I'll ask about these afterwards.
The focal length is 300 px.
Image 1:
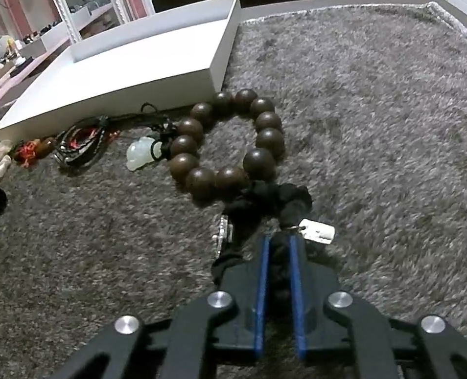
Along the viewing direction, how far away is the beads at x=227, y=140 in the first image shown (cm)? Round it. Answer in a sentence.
The depth is 22 centimetres.

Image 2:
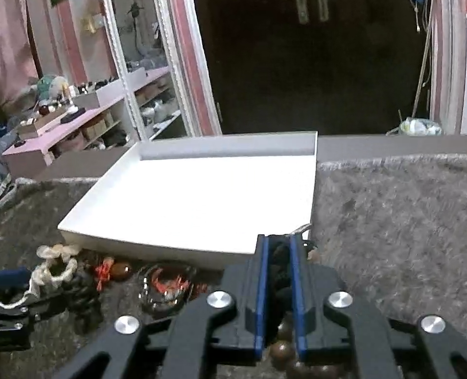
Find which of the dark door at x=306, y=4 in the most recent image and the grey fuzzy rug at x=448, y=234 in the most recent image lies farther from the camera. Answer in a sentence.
It would be the dark door.

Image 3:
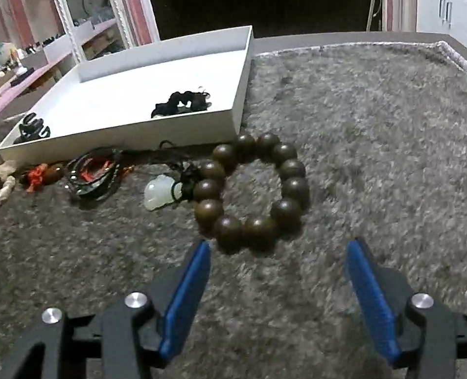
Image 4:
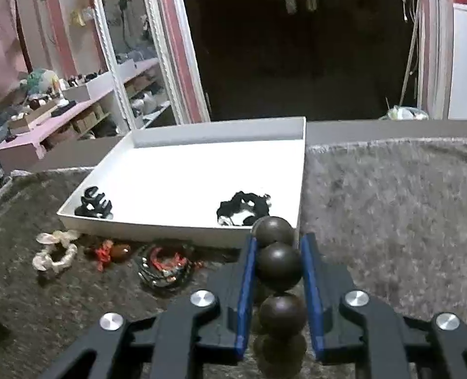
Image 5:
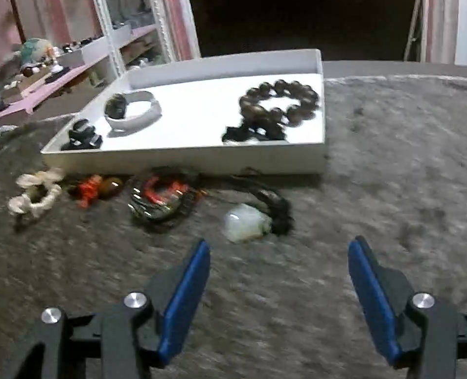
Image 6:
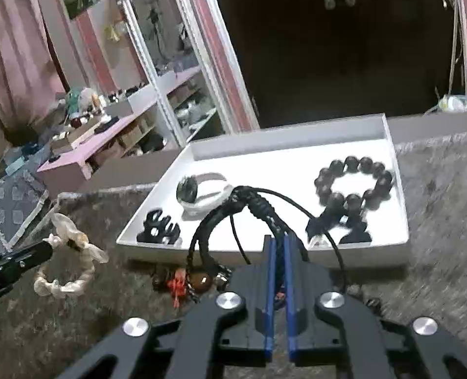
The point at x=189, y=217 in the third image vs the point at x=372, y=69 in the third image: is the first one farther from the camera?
no

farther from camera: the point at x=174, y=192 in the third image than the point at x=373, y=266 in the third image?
yes

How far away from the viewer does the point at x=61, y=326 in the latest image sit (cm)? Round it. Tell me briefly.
31 centimetres, roughly.

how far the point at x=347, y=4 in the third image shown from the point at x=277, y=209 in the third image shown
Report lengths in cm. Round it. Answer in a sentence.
They're about 180 centimetres apart.

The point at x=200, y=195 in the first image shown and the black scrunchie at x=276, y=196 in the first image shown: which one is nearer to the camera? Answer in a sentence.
The black scrunchie at x=276, y=196 in the first image shown is closer to the camera.

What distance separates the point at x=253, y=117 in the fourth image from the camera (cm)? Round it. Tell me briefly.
202 centimetres from the camera.

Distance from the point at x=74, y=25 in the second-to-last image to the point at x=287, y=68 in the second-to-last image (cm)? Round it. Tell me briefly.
Around 182 centimetres, point to point.

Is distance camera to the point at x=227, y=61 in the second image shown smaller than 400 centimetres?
yes

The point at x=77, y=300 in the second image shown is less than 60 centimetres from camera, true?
yes

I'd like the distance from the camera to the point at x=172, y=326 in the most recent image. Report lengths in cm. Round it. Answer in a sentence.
It's 8 centimetres away.

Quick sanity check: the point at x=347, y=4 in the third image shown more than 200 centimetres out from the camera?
no

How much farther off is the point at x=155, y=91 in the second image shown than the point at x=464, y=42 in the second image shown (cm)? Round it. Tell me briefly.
Roughly 116 centimetres farther from the camera.

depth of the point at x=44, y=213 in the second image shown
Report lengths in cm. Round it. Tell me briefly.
About 47 centimetres from the camera.

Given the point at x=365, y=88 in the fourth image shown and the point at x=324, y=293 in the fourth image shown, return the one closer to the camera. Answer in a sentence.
I'd say the point at x=324, y=293 in the fourth image shown.

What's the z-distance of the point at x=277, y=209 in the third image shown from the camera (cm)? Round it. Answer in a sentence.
That's 18 centimetres.

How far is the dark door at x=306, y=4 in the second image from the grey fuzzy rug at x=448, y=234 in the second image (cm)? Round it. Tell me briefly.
About 164 centimetres apart.

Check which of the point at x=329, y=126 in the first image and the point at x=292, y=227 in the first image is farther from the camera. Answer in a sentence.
It's the point at x=329, y=126 in the first image.

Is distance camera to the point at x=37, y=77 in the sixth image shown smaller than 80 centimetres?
no

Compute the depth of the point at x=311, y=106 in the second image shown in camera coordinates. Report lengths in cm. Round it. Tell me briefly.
Looks like 183 centimetres.

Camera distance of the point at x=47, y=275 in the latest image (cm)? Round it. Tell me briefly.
Maybe 41 centimetres.

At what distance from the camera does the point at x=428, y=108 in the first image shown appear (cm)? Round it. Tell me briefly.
18 centimetres, roughly.

